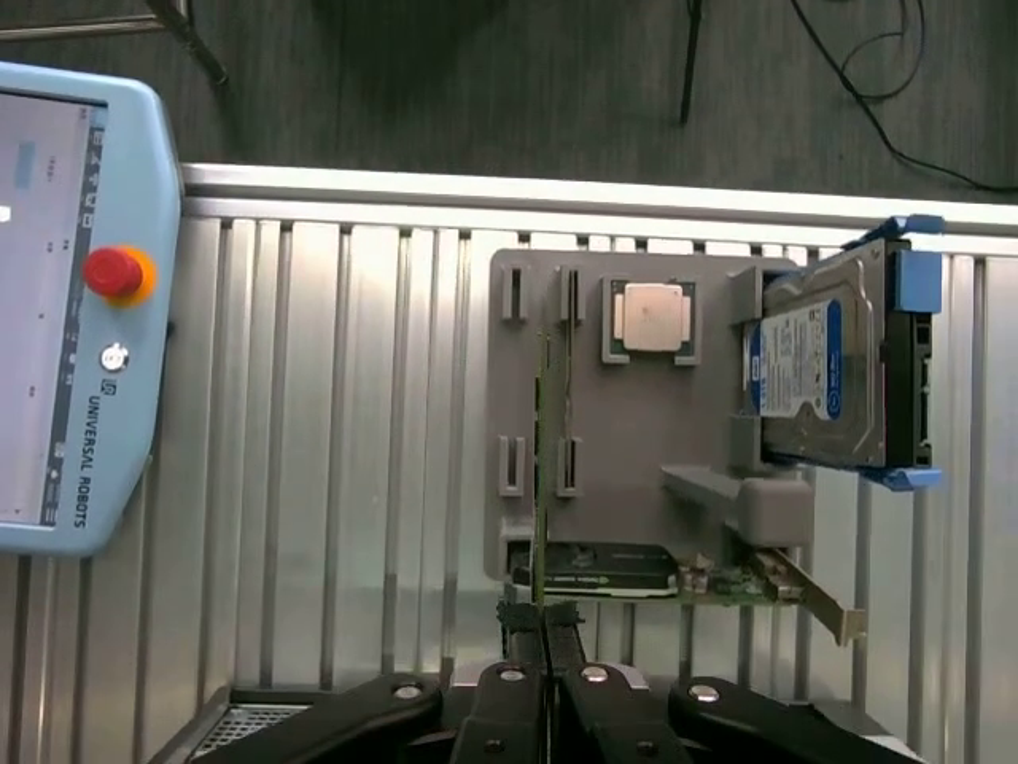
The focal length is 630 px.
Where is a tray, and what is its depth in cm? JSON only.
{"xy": [638, 460], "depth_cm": 41.3}
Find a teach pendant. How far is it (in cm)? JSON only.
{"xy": [66, 303], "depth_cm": 38.1}
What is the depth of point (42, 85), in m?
0.38
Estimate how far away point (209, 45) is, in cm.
125.8
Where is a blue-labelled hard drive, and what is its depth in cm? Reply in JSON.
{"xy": [829, 360], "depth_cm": 31.0}
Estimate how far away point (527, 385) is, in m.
0.41
